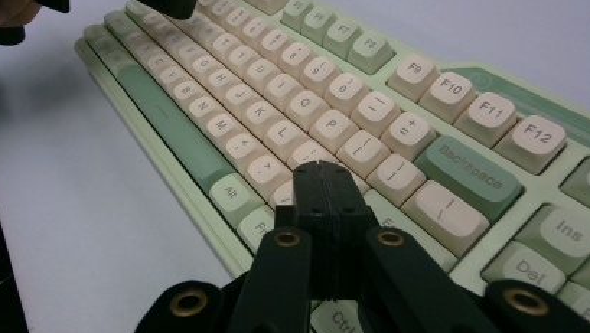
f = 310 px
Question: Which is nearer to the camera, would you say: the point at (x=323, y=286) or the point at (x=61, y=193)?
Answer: The point at (x=323, y=286).

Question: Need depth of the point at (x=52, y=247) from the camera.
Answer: Around 17 cm.

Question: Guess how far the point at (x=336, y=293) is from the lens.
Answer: Around 8 cm.

